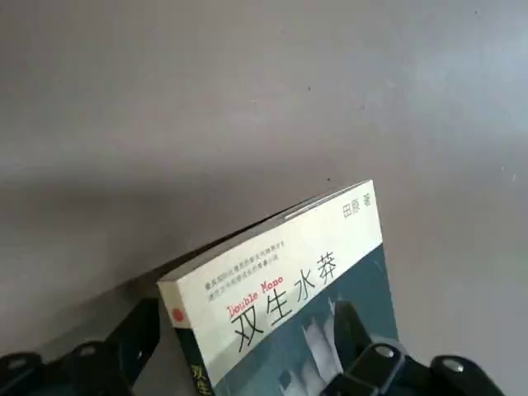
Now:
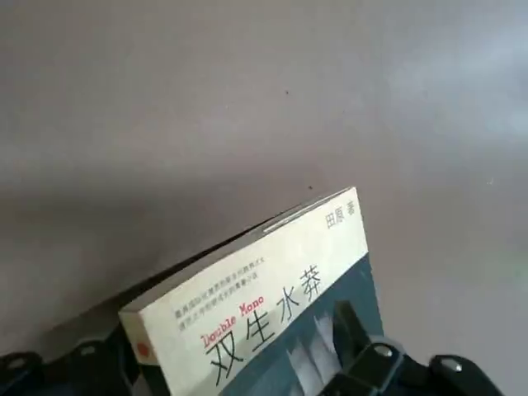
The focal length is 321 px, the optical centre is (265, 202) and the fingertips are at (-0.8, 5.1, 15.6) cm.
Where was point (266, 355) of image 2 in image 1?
[284, 329]
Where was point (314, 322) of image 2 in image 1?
[329, 304]
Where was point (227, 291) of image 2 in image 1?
[250, 270]
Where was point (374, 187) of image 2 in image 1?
[391, 181]
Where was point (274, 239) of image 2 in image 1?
[294, 225]
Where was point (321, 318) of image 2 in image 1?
[335, 300]
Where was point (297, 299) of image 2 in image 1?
[313, 282]
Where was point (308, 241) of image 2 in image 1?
[326, 229]
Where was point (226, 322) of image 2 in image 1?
[249, 297]
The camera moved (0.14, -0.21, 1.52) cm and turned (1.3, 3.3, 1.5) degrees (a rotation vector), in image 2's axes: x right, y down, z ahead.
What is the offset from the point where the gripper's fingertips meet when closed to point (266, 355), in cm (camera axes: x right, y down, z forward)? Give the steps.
In image 1: (284, 329)
Lens distortion: small
With the camera's turn undone = (284, 329) rotated by (-1.3, -3.3, -1.5) degrees = (269, 337)
Shift in y = 337 - 355 = -18 px
Pixels from centre = 337 - 202 = 135 px
Depth = (focal length · move down - pixels from centre · move ahead) / shift = (321 · (-0.21) - 135 · 1.52) / (-18) = (-67.41 - 205.2) / (-18) = -272.61 / (-18) = 15.1 cm
Right of the camera = (x - centre x) · depth / focal length = (266 - 265) · 15.1 / 321 = 0.0 cm
Down from the camera = (y - centre y) · depth / focal length = (355 - 202) · 15.1 / 321 = 7.2 cm
From the fingertips = (right, down, depth) - fingertips = (0.0, 7.2, 15.1) - (-0.8, 5.1, 15.6) = (0.8, 2.1, -0.5) cm
Between the fingers? no
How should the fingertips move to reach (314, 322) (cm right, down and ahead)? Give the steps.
In image 1: (329, 304)
Lens distortion: small
With the camera's turn undone = (329, 304) rotated by (-1.3, -3.3, -1.5) degrees = (313, 310)
Shift in y = 310 - 322 = -12 px
Pixels from centre = 310 - 202 = 108 px
Depth = (focal length · move down - pixels from centre · move ahead) / shift = (321 · (-0.21) - 108 · 1.52) / (-12) = (-67.41 - 164.16) / (-12) = -231.57 / (-12) = 19.3 cm
Right of the camera = (x - centre x) · depth / focal length = (314 - 265) · 19.3 / 321 = 2.9 cm
Down from the camera = (y - centre y) · depth / focal length = (322 - 202) · 19.3 / 321 = 7.2 cm
From the fingertips = (right, down, depth) - fingertips = (2.9, 7.2, 19.3) - (-0.8, 5.1, 15.6) = (3.7, 2.1, 3.7) cm
Between the fingers? no
